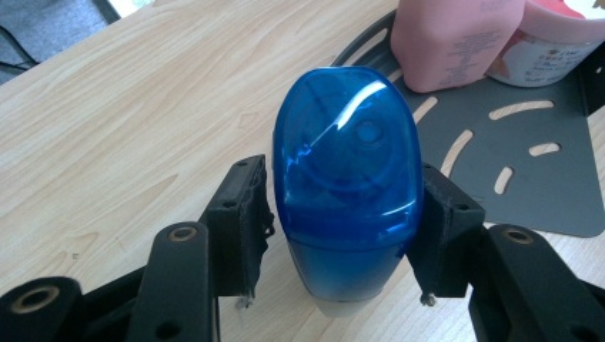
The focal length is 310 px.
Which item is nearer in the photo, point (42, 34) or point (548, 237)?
point (548, 237)

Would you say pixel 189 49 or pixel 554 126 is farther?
pixel 189 49

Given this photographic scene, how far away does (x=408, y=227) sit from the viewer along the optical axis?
8.1 cm

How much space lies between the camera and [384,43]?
0.907ft

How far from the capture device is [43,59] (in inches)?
44.54

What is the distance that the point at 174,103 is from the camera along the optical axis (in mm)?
277

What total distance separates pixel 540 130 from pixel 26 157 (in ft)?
1.402

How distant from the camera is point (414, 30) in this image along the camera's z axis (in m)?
0.218

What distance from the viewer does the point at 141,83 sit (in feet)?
0.945

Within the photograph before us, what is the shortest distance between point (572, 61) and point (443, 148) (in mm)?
116

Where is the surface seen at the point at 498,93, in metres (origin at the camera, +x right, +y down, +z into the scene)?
(0.167, -0.067, 0.263)

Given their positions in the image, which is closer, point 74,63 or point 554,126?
point 554,126

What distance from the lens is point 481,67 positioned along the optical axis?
0.239 meters

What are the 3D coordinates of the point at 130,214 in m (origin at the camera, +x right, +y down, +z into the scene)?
(-0.133, 0.033, 0.237)

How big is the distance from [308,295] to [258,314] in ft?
0.115

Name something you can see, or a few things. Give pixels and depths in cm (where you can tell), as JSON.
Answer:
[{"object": "dark grey fan-shaped tray", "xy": [528, 185], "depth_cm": 23.0}, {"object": "blue cap", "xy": [343, 177]}, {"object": "pink bottle", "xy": [455, 43], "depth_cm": 20.8}]

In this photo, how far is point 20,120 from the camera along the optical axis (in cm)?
27.8

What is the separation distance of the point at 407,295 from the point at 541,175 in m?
0.139
